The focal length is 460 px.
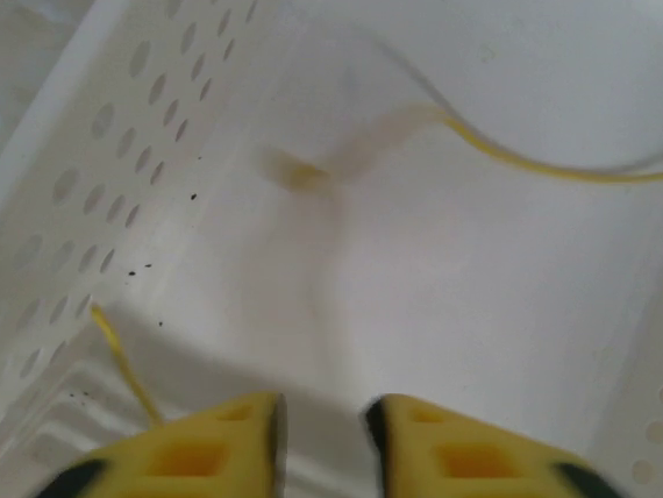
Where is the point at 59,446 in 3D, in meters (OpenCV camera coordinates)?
(-0.088, 0.064, 0.147)

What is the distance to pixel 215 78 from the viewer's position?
0.143m

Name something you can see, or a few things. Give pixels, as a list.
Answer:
- thin yellow wire (543, 169)

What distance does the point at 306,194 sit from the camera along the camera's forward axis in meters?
0.166

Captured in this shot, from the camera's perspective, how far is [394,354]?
0.169m

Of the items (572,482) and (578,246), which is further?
(578,246)

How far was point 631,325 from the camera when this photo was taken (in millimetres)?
185

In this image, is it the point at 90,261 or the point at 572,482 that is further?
the point at 90,261

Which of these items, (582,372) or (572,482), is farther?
(582,372)

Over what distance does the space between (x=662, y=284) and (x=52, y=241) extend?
0.215 m

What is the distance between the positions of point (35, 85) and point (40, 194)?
0.300 feet

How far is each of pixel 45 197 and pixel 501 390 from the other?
0.163 meters

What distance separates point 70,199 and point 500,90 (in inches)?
6.19

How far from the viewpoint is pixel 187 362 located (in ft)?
0.515

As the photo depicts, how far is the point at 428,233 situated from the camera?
173 mm

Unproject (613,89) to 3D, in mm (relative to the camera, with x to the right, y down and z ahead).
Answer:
(117, -66, 188)

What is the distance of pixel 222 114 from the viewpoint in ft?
0.528

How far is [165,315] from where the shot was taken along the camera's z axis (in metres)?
0.156
